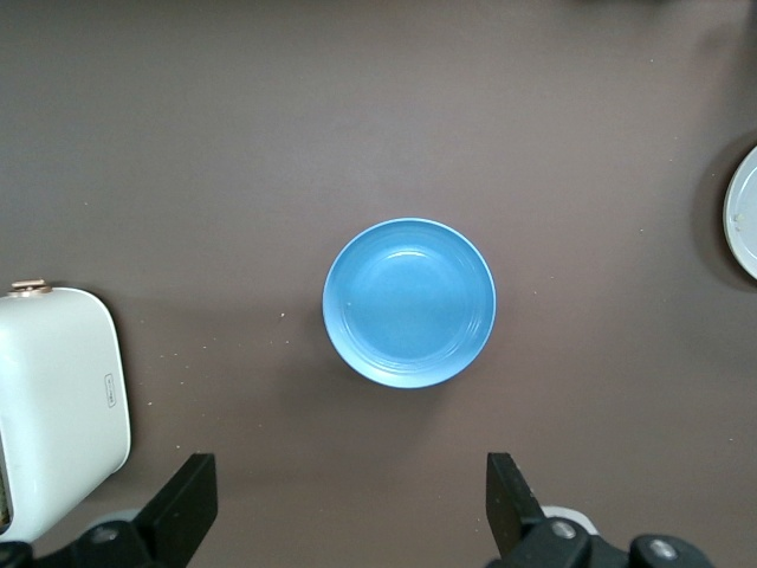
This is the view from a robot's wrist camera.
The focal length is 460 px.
Prompt: Right or left: which way would the white toaster need to move to be horizontally centred in the frame?
Response: right

Prompt: Is the blue plate located at (x=408, y=290) within 170 millimetres of the gripper's fingertips, taking the shortest straight path? Write 1 for yes and 0 for no.
Response: 0

Prompt: To reach the white toaster in this image, which way should the blue plate located at (x=408, y=290) go vertically?
Response: down

